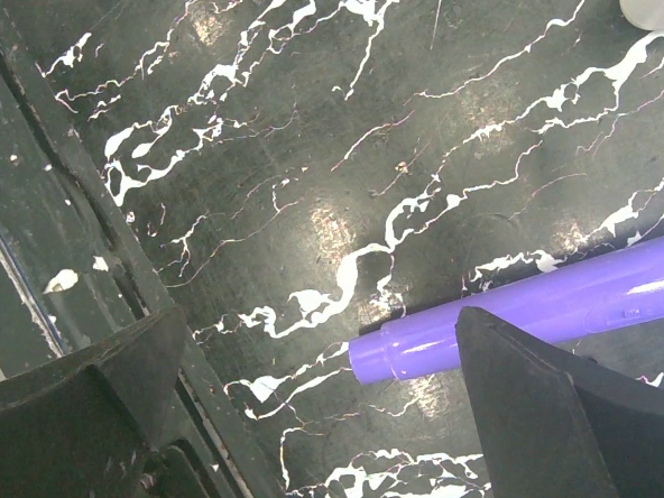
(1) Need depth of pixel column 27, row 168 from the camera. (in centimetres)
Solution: About 32.6 centimetres from the camera.
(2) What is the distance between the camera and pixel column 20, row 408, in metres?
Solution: Maybe 0.071 metres.
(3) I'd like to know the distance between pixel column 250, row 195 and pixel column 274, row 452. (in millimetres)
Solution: Somewhere around 157 millimetres.
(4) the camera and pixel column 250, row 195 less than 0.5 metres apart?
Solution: Yes.
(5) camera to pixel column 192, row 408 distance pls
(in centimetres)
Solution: 31.1 centimetres, roughly.
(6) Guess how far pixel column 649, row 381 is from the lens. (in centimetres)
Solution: 24.0 centimetres from the camera.
